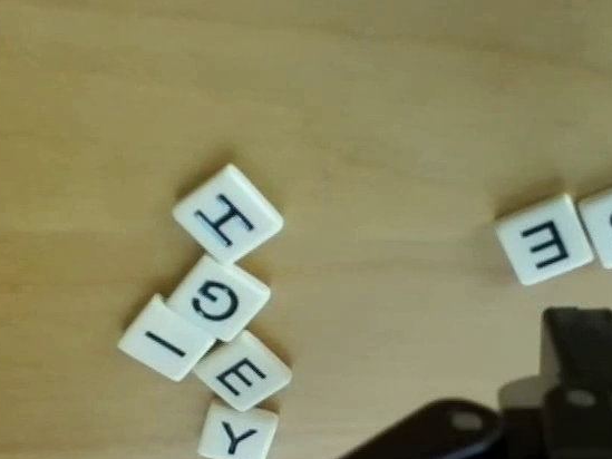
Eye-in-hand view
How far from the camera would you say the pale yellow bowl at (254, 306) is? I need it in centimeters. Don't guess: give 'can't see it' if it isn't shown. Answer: can't see it
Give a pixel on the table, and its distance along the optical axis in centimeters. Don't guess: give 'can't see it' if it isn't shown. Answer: (384, 25), 17.1 cm
